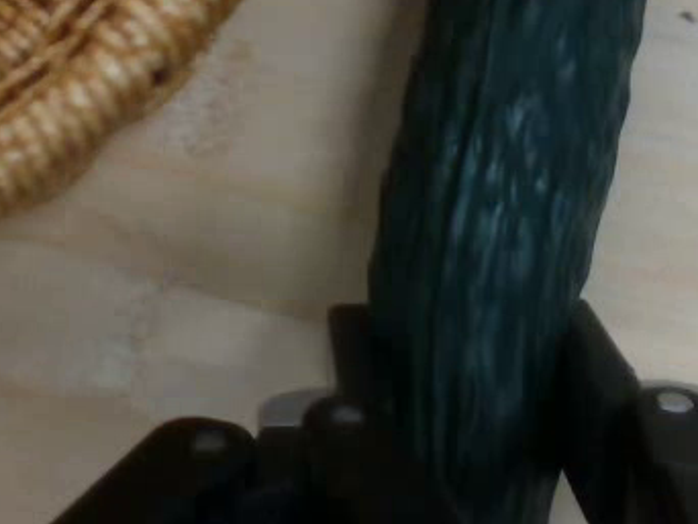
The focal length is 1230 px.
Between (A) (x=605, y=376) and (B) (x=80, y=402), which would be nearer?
(A) (x=605, y=376)

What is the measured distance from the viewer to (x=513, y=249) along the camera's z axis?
177 millimetres

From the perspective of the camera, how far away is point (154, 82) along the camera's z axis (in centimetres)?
15.9

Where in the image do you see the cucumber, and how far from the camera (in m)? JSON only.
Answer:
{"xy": [527, 115], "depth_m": 0.177}

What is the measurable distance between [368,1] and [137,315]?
73mm

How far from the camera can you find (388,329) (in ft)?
0.602

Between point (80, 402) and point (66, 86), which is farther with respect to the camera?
point (80, 402)

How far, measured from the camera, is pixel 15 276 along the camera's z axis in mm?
224

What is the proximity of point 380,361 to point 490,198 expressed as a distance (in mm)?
28

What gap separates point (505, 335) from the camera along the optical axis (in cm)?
17.8

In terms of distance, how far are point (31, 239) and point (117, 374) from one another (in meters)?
0.030

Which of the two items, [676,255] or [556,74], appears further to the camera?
[676,255]

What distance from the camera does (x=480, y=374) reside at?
0.178 metres

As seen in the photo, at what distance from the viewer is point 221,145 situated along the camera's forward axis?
22.7 centimetres

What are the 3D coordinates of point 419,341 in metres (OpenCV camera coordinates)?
(0.010, 0.011, 0.179)

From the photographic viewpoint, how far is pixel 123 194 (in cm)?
22.6

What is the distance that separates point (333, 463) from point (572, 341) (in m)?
0.060

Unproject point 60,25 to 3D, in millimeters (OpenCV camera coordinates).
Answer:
(-54, -44, 226)

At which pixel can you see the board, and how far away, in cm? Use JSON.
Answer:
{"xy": [221, 298], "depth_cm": 22.2}
